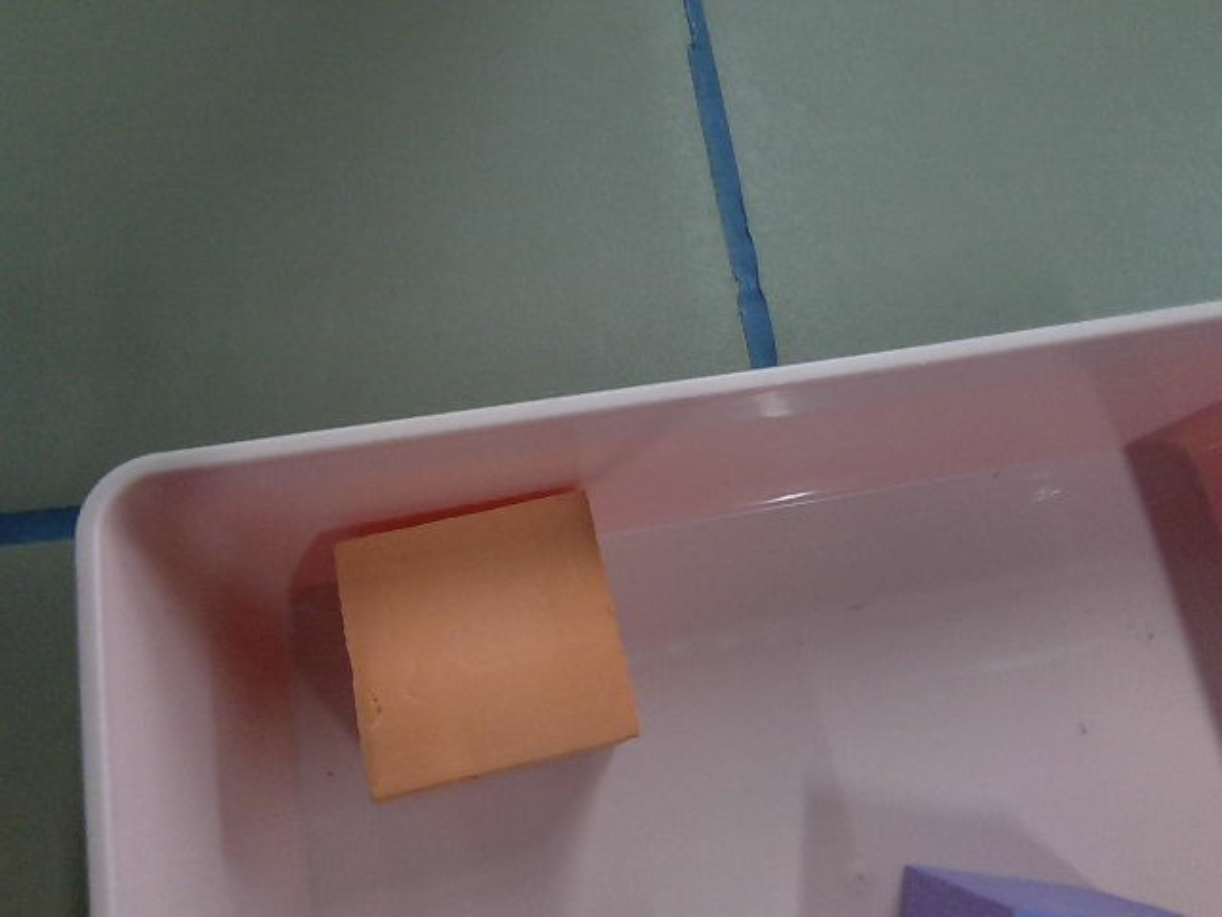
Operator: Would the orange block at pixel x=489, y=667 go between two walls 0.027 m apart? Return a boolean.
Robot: false
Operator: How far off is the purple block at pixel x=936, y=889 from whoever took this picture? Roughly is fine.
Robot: 0.24 m
